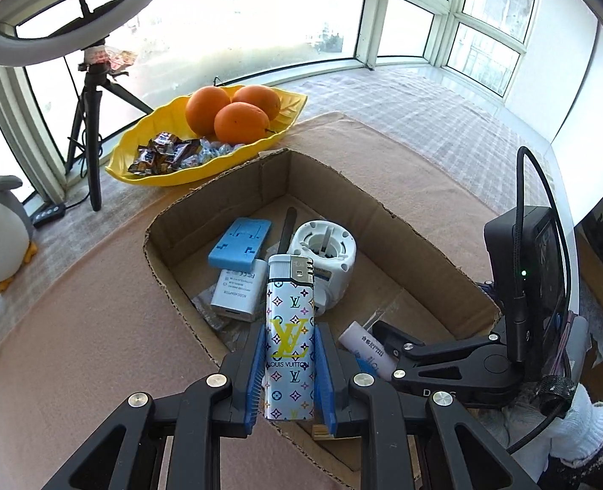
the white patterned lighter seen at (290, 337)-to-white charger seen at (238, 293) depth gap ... 0.078 m
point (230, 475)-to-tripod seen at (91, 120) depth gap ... 0.083 m
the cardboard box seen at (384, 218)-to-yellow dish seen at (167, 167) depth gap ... 0.071 m
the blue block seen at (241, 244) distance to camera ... 0.214 m
